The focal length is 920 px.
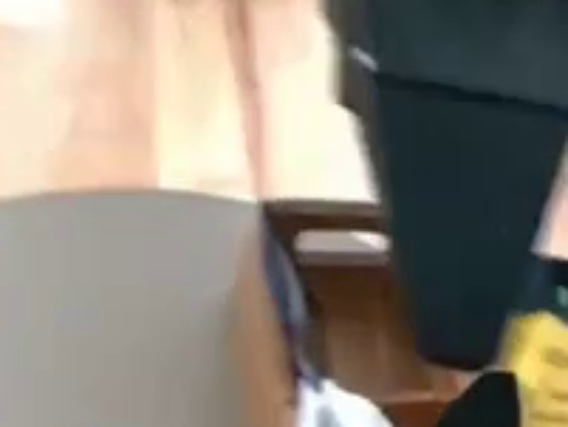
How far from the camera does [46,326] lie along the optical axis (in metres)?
0.385

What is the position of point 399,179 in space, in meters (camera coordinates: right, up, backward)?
(0.015, 0.004, -0.116)

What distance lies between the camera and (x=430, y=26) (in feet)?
0.387

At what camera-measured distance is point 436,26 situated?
0.387ft

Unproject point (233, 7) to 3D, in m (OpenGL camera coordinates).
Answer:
(-0.026, 0.120, -0.556)

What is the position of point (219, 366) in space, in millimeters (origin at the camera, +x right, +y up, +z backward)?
(-25, -63, -385)

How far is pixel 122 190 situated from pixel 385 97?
0.334m

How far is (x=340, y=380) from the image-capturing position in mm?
382

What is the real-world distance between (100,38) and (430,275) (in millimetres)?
422

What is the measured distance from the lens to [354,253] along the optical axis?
0.393 metres

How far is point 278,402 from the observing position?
0.316 m

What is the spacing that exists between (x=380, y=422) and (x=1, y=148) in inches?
9.11

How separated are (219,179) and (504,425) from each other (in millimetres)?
380

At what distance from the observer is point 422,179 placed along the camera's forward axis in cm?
11.6

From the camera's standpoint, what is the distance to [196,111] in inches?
19.27

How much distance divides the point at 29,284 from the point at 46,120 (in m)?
0.099

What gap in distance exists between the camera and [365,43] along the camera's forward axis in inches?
4.71
